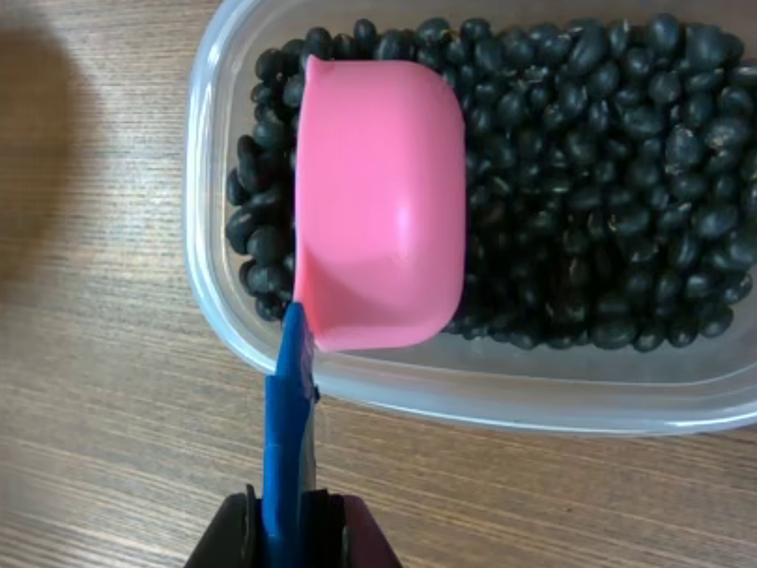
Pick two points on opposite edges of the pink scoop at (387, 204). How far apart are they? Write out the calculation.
Actual size: about 3.7 cm
Edges: (296, 204), (464, 204)
Size in pixels = 464 - 296 = 168 px
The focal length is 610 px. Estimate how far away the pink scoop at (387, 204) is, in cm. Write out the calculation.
Distance = focal length * actual size / size in pixels = 610 * 3.7 / 168 = 13.4 cm
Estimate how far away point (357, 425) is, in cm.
23.0
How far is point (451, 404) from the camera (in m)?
0.149
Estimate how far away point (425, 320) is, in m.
0.133
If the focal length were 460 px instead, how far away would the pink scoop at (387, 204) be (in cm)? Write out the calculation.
Distance = focal length * actual size / size in pixels = 460 * 3.7 / 168 = 10.1 cm
